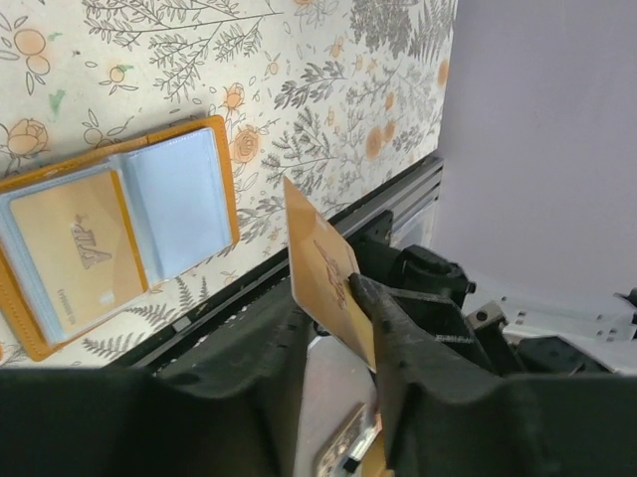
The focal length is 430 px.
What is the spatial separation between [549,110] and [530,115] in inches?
1.14

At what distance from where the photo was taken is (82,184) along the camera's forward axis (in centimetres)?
23.2

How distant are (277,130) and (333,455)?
56.6cm

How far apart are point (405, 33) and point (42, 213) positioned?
437 mm

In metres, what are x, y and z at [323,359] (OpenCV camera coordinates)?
(0.008, 0.163, 0.577)

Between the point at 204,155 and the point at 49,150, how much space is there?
0.295 ft

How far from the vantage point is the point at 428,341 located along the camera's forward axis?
94 mm

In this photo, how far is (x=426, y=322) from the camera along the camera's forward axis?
0.691ft

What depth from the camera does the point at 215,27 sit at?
0.935 ft

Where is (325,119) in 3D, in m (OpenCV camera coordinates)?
(0.008, -0.116, 0.421)

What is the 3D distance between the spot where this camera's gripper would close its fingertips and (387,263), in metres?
0.361

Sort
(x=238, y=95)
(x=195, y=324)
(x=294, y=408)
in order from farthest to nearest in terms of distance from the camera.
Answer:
(x=195, y=324)
(x=238, y=95)
(x=294, y=408)

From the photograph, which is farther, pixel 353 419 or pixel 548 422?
pixel 353 419

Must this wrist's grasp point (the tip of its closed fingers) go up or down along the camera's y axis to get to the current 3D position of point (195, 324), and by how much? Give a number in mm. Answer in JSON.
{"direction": "down", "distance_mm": 50}

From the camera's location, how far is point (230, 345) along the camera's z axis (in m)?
0.093

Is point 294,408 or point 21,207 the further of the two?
point 21,207

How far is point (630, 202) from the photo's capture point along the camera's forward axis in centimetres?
60.6

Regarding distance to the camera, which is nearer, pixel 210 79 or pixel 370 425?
pixel 210 79

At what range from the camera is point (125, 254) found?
265 millimetres

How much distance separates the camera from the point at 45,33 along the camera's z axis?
20.9 cm

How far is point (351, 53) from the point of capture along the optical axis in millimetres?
424

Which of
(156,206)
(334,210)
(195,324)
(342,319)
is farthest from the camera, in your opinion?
(334,210)

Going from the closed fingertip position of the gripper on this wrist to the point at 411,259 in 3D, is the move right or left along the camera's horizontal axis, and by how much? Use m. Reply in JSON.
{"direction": "right", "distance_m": 0.099}

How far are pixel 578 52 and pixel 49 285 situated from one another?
66.8 cm

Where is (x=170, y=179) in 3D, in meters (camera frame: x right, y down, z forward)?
(-0.093, -0.037, 0.277)

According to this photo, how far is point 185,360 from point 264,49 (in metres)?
0.253

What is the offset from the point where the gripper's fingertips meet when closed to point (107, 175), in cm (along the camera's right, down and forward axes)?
(-12.2, -5.5, 9.3)
